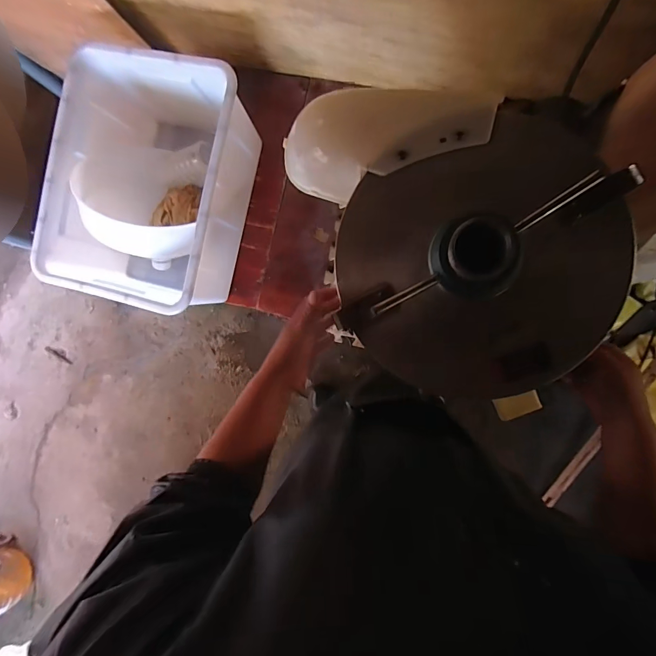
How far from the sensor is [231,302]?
1143mm

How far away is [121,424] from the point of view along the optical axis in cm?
164.6

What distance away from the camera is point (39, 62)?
46.45 inches

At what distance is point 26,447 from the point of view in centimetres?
167.0

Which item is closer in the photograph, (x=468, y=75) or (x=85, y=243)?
(x=468, y=75)

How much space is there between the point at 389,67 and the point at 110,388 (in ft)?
5.04

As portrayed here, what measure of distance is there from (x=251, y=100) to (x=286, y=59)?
0.18m

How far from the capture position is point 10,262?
177.9 centimetres

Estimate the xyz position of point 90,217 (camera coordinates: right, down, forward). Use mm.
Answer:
(-562, -260, 948)

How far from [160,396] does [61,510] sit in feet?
2.14

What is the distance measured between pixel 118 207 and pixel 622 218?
110.9 cm

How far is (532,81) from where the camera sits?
0.82m

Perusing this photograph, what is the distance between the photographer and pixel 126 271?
119.6cm

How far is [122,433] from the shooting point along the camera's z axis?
1.65 metres

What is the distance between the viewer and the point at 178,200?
108.4 cm

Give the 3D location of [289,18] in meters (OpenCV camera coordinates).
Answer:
(-0.084, -0.688, 0.883)

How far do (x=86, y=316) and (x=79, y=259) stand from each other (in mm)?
718

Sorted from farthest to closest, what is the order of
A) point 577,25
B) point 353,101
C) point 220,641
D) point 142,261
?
1. point 142,261
2. point 577,25
3. point 353,101
4. point 220,641

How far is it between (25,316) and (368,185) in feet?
5.79

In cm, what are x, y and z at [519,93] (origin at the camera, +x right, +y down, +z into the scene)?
(43.1, -52.5, 86.3)

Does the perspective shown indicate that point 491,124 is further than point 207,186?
No

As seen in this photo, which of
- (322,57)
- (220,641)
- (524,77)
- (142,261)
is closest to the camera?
(220,641)

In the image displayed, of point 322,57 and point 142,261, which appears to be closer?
point 322,57
